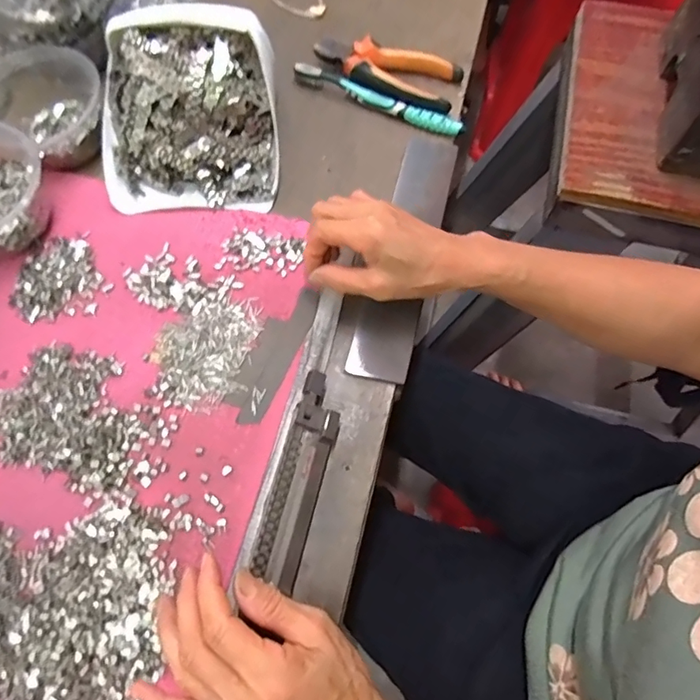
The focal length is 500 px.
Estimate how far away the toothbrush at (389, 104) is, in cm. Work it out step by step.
Opposite edges: (294, 68), (463, 132)
Physical size across the view: about 18.2 cm
Size in the image = sqrt((463 - 294)^2 + (132 - 68)^2) = 181 px
Depth = focal length * physical size / size in the image = 500 * 18.2 / 181 = 50.3 cm
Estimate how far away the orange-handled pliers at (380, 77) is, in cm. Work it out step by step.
Opposite edges: (319, 42), (460, 82)
Physical size across the view: about 15.0 cm
Size in the image = sqrt((460 - 319)^2 + (82 - 42)^2) = 147 px
Depth = focal length * physical size / size in the image = 500 * 15.0 / 147 = 51.0 cm
